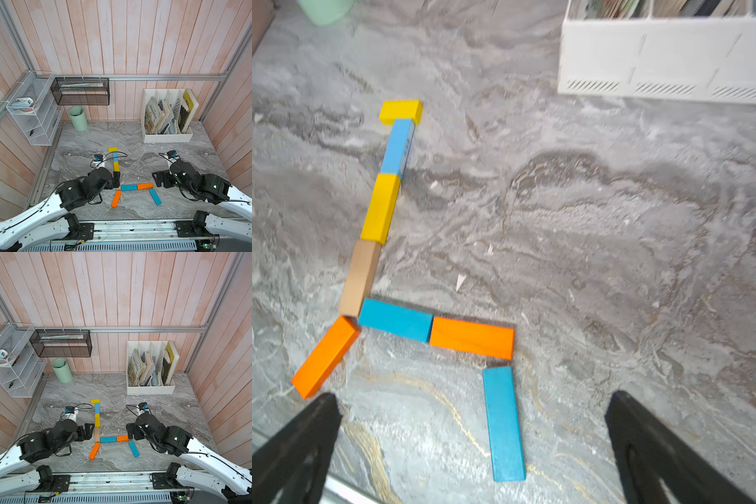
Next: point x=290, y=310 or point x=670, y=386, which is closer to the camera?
point x=670, y=386

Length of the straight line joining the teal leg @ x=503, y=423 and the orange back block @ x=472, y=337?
roughly 0.081 m

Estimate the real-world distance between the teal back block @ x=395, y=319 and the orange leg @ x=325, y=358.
roughly 0.095 m

